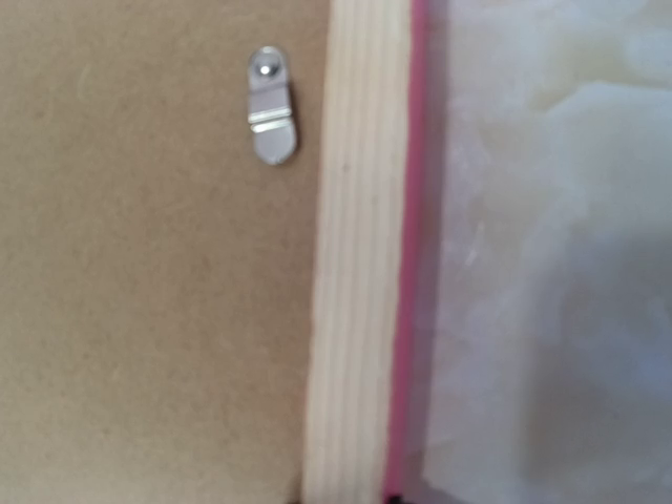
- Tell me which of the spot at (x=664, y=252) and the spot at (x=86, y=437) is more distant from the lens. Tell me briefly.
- The spot at (x=86, y=437) sits farther back.
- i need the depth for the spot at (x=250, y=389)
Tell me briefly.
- About 10.6 cm from the camera.
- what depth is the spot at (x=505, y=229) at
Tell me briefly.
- It's 10.0 cm away.
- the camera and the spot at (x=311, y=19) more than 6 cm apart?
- Yes
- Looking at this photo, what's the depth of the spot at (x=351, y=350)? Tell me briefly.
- It's 9.5 cm away.
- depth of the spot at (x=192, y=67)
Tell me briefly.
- Maybe 10.8 cm.
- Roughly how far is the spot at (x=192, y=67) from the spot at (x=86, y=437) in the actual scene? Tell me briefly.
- I'd say 8.7 cm.
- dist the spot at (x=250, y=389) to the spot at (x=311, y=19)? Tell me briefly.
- roughly 7.5 cm
